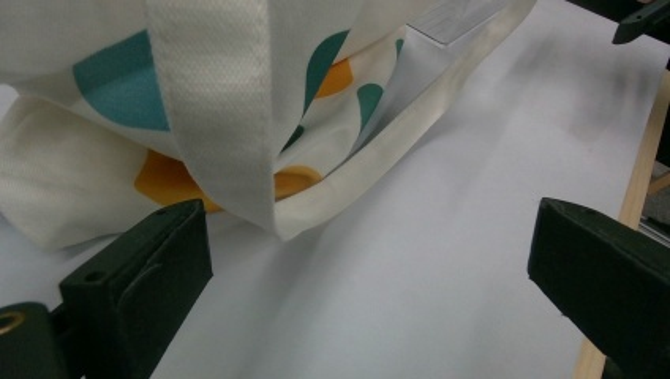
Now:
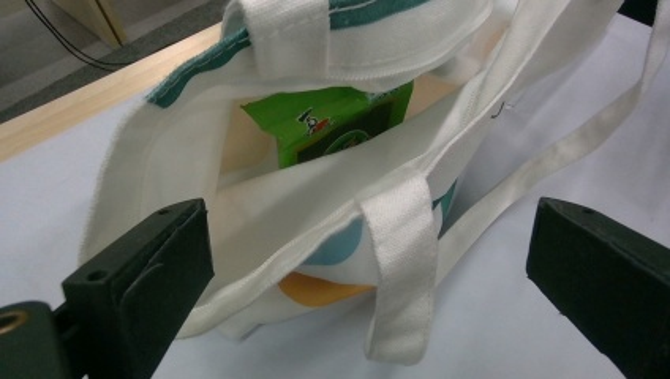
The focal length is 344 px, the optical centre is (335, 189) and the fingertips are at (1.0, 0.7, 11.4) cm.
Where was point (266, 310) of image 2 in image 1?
[103, 204]
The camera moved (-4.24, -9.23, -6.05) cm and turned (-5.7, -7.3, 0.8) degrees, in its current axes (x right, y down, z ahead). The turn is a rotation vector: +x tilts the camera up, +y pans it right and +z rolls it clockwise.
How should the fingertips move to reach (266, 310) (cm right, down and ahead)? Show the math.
Same point in image 1: (103, 204)
Lens distortion: small
Corrected for the turn = (103, 204) rotated by (5.7, 7.3, -0.8) degrees = (162, 173)
Parallax in y = 173 - 310 = -137 px
Pixels from centre = 173 - 189 = -16 px
Depth = (focal length * move down - pixels from centre * move ahead) / parallax = (344 * (-9.23) - (-16) * (-6.05)) / (-137) = (-3175.12 - 96.8) / (-137) = -3271.92 / (-137) = 23.9 cm
Right of the camera = (x - centre x) * depth / focal length = (266 - 335) * 23.9 / 344 = -4.8 cm
Down from the camera = (y - centre y) * depth / focal length = (310 - 189) * 23.9 / 344 = 8.4 cm
From the fingertips = (right, down, depth) - fingertips = (-4.8, 8.4, 23.9) - (1.0, 0.7, 11.4) = (-5.8, 7.7, 12.5) cm
Between the fingers? no
